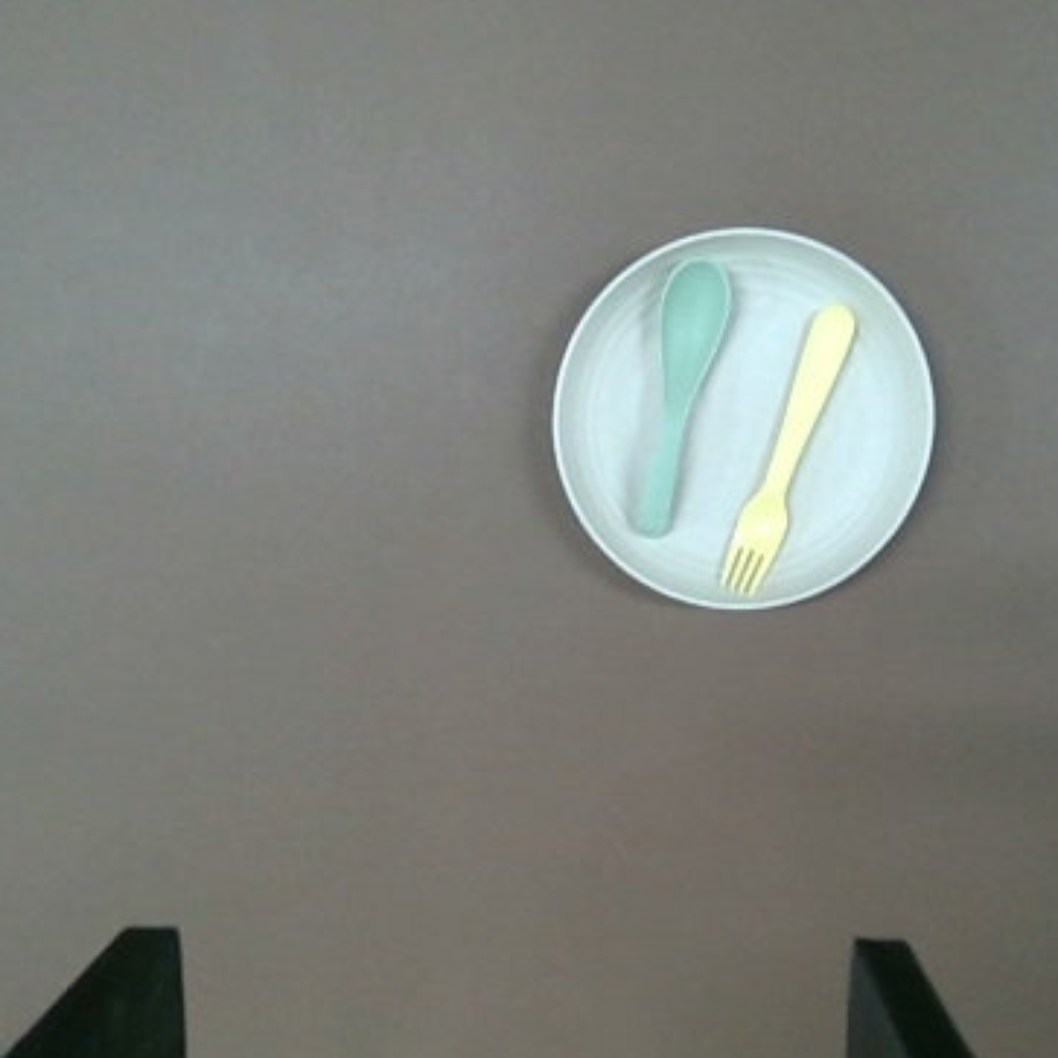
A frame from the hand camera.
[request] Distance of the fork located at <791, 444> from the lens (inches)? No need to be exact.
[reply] Approximately 24 in.
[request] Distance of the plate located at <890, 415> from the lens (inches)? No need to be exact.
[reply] Approximately 24 in.
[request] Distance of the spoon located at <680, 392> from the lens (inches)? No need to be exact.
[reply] Approximately 24 in.
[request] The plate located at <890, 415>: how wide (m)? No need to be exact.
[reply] The plate located at <890, 415>: about 0.20 m.
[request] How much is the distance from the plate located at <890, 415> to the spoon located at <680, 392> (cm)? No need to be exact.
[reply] I'd say 11 cm.
